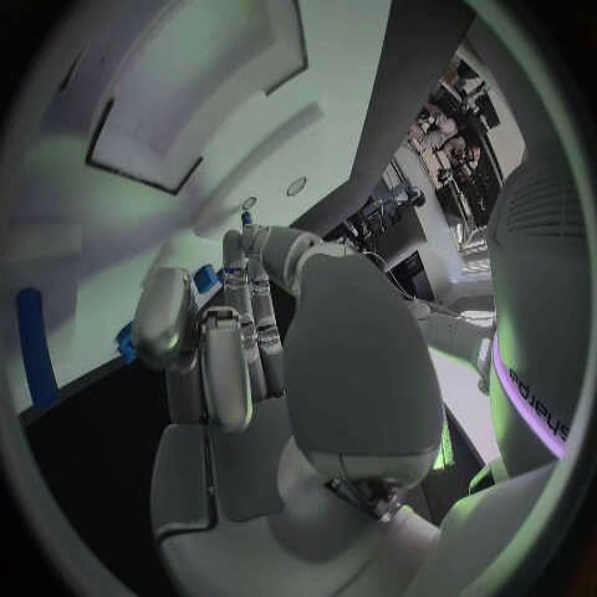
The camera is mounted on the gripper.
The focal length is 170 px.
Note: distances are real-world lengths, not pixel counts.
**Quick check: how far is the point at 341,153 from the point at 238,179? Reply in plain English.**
Somewhere around 5 inches.

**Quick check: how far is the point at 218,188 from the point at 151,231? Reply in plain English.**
Somewhere around 2 inches.

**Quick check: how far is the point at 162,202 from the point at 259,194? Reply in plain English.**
Somewhere around 3 inches.

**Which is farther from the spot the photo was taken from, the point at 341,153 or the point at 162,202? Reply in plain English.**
The point at 341,153 is deeper.

